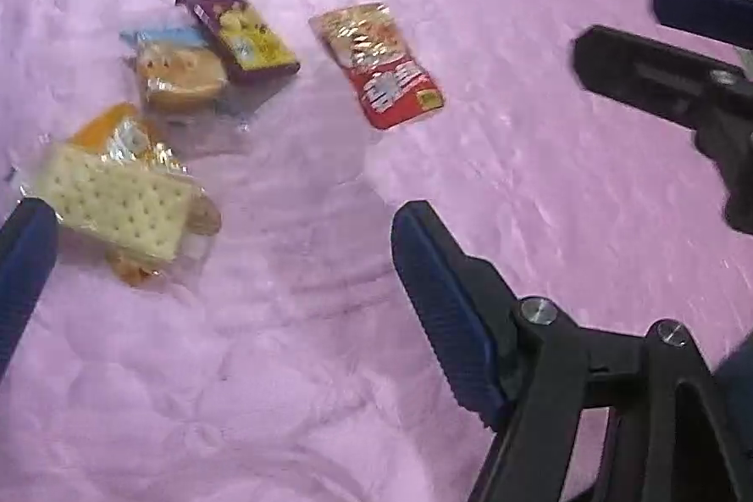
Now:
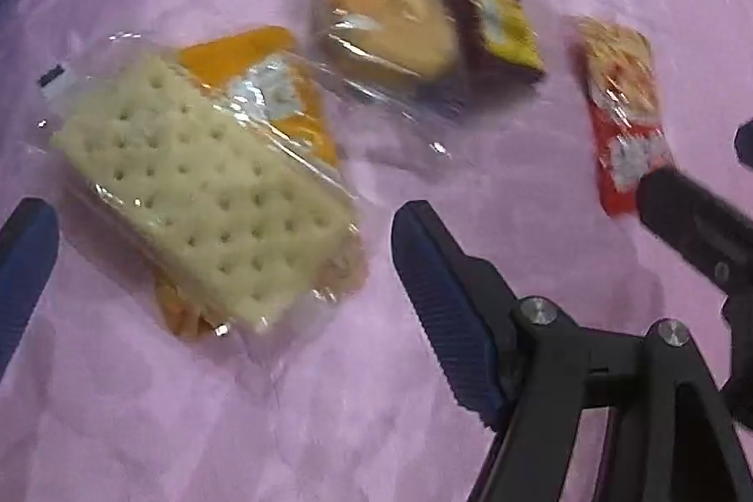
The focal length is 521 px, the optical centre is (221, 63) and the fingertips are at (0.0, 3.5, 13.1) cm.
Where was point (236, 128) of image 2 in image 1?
[117, 165]
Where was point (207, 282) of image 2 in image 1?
[131, 246]
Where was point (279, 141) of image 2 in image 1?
[142, 163]
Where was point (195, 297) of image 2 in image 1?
[130, 258]
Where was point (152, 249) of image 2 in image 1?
[98, 241]
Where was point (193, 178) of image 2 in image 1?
[104, 197]
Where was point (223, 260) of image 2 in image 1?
[135, 231]
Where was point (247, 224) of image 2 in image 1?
[140, 209]
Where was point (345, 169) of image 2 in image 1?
[185, 165]
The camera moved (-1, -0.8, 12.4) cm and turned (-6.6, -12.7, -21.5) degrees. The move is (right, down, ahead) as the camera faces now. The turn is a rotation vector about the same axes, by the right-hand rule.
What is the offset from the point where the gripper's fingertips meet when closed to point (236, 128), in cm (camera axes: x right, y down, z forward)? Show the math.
In image 1: (117, 165)
Lens distortion: too large to triangulate
Depth by eye ≈ 14.0 cm
Right of the camera = (x − centre x) × depth / focal length = (236 − 221) × 14.0 / 521 = 0.4 cm
Down from the camera = (y − centre y) × depth / focal length = (128 − 63) × 14.0 / 521 = 1.7 cm
From the fingertips = (right, down, depth) − fingertips = (0.4, 1.7, 14.0) − (0.0, 3.5, 13.1) = (0.4, -1.8, 0.9) cm
Between the fingers? maybe
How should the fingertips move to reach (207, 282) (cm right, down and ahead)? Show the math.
In image 1: (131, 246)
Lens distortion: small
With the camera's turn undone = (131, 246) rotated by (6.6, 12.7, 21.5) degrees = (199, 156)
Shift in y = 156 − 282 = -126 px
Pixels from centre = 156 − 63 = 93 px
Depth = (focal length × move down − pixels from centre × move ahead) / shift = (521 × (-0.8) − 93 × 12.4) / (-126) = (-416.8 − 1153.2) / (-126) = -1570 / (-126) = 12.5 cm
Right of the camera ≈ -0.4 cm
Down from the camera ≈ 5.6 cm
From the fingertips = (right, down, depth) − fingertips = (-0.4, 5.6, 12.5) − (0.0, 3.5, 13.1) = (-0.4, 2.1, -0.6) cm
Between the fingers? no
